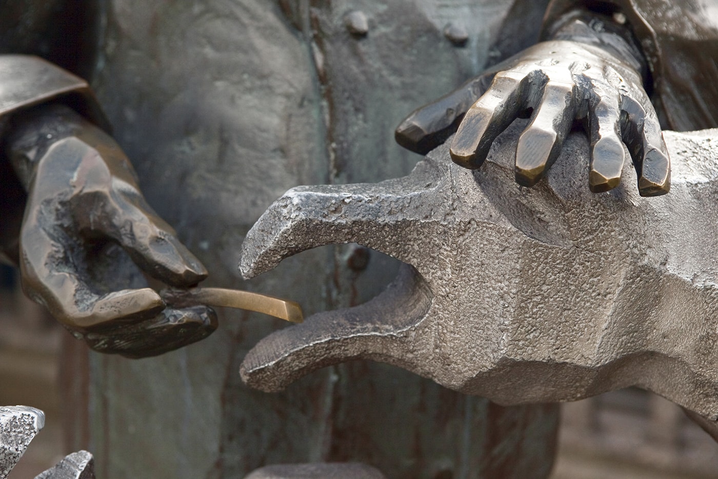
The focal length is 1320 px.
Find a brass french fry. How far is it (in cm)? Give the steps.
Position in the image: (236, 301)
Opposite edges: (161, 292), (301, 310)
Size in the image = sqrt((301 - 161)^2 + (310 - 292)^2) = 141 px
Actual size ≈ 8.0 cm
Depth = focal length * actual size / size in the image = 1320 * 8.0 / 141 = 74.9 cm
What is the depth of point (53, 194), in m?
0.78
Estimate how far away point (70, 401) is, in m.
1.00
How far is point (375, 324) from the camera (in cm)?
75.0
